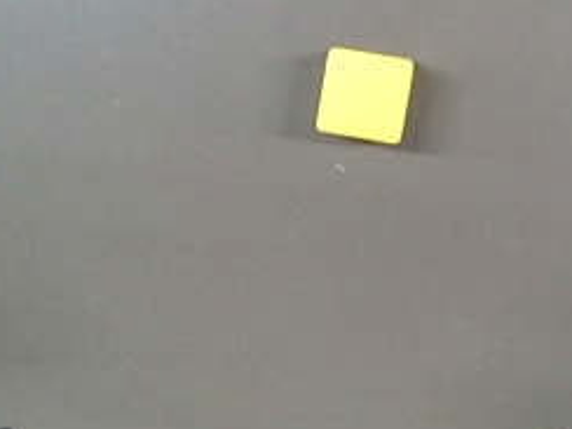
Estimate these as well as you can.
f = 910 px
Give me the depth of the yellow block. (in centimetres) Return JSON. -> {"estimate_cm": 52.5}
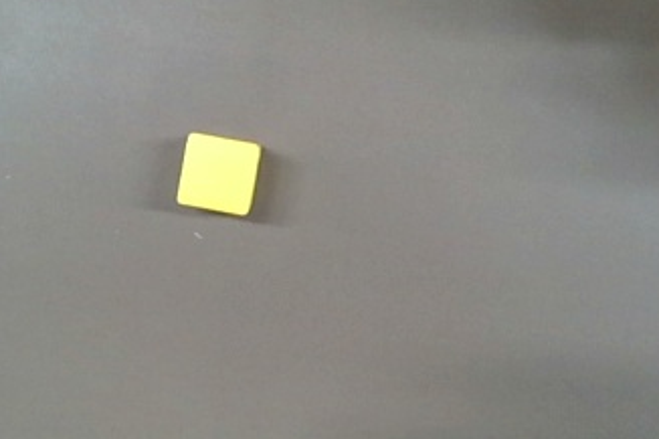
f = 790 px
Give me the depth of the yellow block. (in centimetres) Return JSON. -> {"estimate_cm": 53.5}
